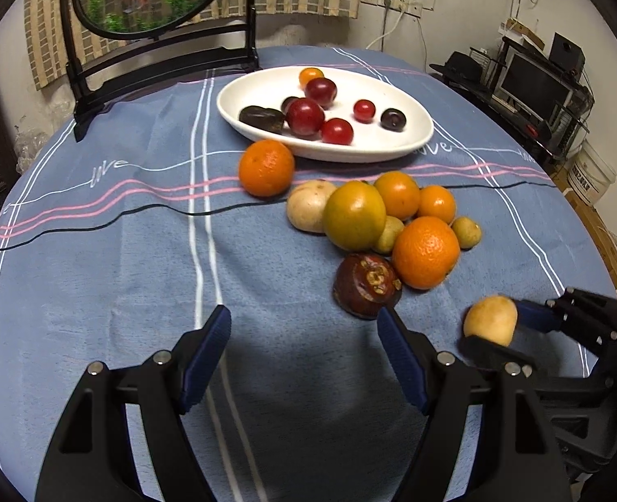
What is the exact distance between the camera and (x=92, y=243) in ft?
0.504

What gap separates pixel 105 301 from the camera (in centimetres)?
13.0

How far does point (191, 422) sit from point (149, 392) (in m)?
0.071

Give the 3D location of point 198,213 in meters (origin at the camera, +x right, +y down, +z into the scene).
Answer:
(-0.086, -0.029, 0.180)

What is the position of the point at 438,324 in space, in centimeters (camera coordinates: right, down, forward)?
(8.5, 4.8, 14.2)

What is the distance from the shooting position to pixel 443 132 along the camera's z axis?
0.279 metres

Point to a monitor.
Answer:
(535,85)

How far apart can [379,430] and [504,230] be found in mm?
214

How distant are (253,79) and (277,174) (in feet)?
0.719

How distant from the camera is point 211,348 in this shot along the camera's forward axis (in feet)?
0.290

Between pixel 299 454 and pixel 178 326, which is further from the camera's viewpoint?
pixel 178 326

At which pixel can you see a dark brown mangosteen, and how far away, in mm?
[366,285], 136 mm

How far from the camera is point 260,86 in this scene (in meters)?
0.287

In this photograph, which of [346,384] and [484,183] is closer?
[346,384]

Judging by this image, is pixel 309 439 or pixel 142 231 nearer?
pixel 309 439

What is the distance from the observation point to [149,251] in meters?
0.153

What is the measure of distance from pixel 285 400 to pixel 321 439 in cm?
3.0

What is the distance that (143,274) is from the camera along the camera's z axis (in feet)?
0.474

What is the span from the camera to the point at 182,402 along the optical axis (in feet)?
0.193

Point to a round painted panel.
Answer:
(148, 8)
